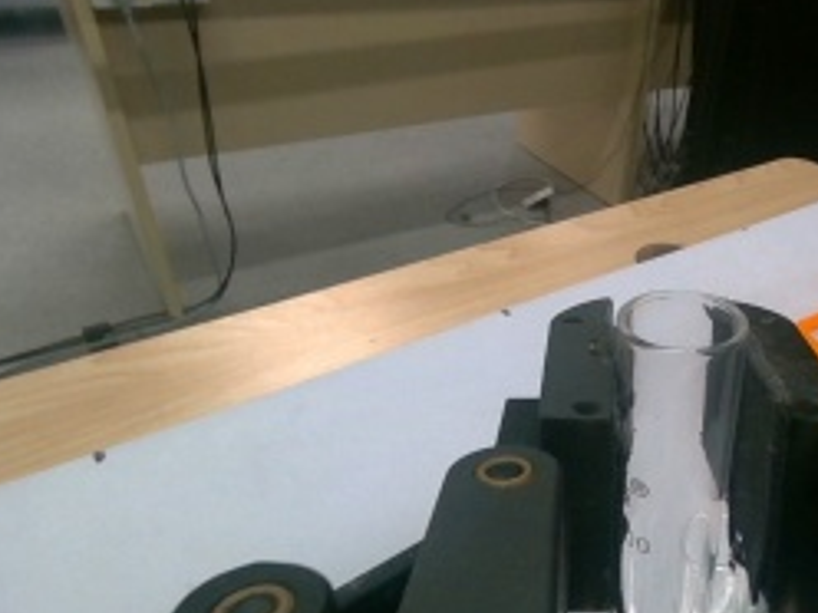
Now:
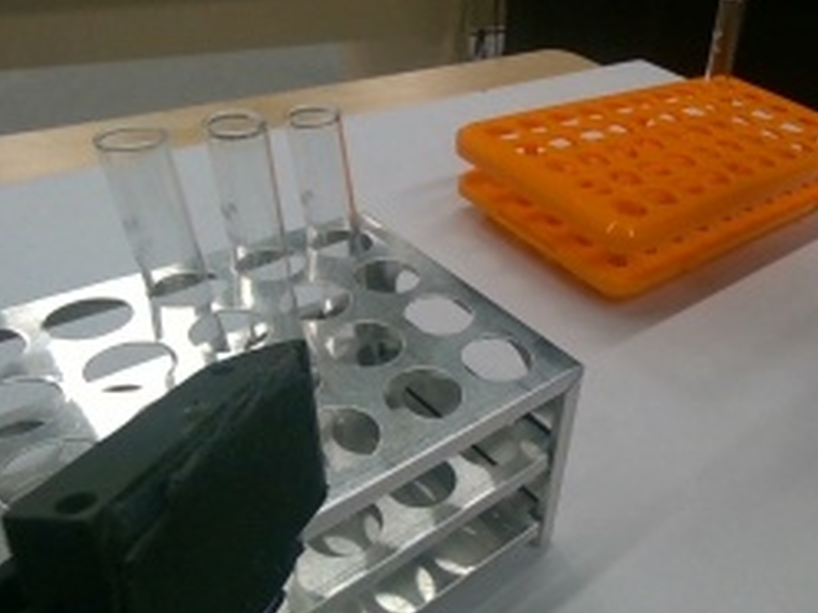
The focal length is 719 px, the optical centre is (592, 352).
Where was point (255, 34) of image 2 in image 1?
[449, 106]
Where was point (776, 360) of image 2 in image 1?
out of view
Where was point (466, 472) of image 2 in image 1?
out of view
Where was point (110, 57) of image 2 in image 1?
[324, 134]
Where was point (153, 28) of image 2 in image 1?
[361, 105]
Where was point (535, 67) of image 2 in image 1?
[784, 185]
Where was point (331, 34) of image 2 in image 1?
[517, 103]
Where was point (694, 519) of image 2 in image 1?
out of view
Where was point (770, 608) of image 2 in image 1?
out of view
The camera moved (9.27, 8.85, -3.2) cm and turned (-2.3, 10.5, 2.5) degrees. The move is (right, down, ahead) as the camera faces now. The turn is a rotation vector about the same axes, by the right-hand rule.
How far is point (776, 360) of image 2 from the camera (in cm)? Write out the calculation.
Match in image 1: out of view, so can't triangulate
Estimated depth ≈ 33.3 cm
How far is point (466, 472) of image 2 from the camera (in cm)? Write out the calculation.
Match in image 1: out of view, so can't triangulate
Estimated depth ≈ 19.3 cm
